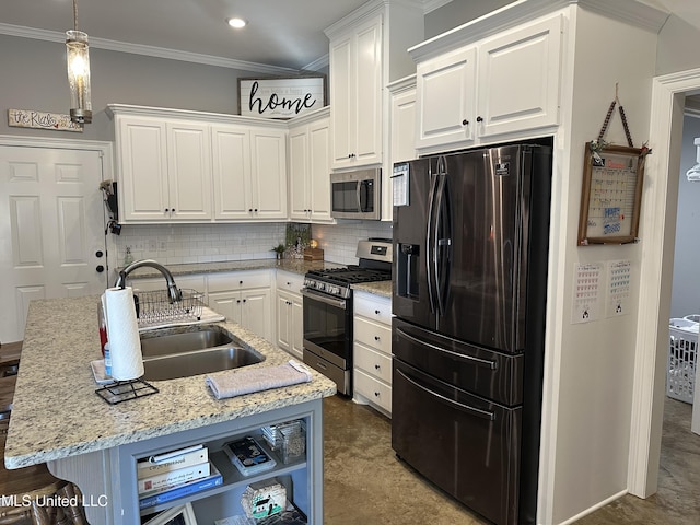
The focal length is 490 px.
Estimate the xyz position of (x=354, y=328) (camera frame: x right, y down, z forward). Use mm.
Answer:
(36, 489, 3633)

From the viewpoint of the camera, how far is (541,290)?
2.15 meters

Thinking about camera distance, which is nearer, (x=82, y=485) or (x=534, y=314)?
(x=82, y=485)

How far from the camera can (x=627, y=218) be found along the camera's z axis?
232cm

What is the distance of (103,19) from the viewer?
389 cm

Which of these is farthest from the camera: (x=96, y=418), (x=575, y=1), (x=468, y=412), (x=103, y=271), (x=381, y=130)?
(x=103, y=271)

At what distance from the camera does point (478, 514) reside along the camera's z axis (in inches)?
94.8

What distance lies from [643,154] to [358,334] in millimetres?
2114

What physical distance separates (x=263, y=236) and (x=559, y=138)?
382cm

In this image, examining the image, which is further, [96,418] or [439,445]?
[439,445]

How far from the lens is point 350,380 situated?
148 inches

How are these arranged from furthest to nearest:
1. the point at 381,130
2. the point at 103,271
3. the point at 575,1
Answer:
the point at 103,271, the point at 381,130, the point at 575,1

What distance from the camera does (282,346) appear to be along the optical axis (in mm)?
4855

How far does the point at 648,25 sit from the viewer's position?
226cm

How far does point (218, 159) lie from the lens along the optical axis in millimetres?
4730

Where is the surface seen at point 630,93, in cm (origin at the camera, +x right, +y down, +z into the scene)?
(128, -77, 225)

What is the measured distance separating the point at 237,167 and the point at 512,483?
12.3 ft

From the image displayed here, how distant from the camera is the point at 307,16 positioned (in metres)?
3.82

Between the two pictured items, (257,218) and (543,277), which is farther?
(257,218)

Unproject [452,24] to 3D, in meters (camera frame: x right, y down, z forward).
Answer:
(0.72, -1.67, 3.45)

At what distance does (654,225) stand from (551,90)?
2.92ft

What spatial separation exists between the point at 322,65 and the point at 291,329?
8.76 ft

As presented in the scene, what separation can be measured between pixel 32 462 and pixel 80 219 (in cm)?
381
